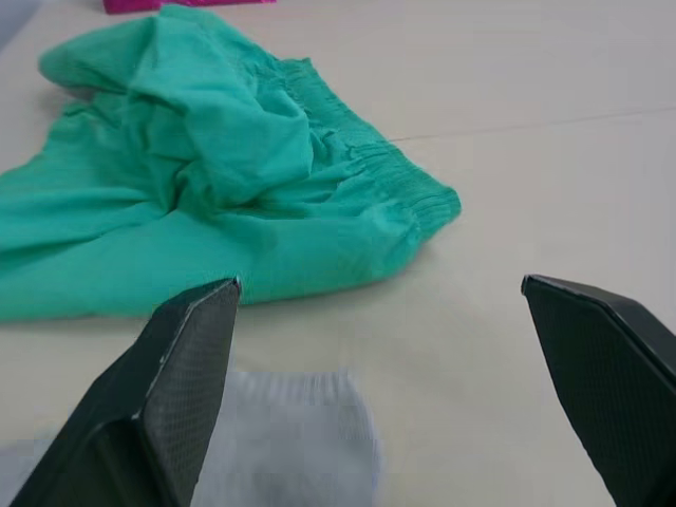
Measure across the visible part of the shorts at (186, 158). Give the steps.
Real size ≈ 25.6 cm
Edge pixels: (17, 167), (397, 148)
Size in the image = √((397 - 17)² + (167 - 148)²) = 380 px
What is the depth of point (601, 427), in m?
0.071
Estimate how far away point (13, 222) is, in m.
0.211
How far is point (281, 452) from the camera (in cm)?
14.8
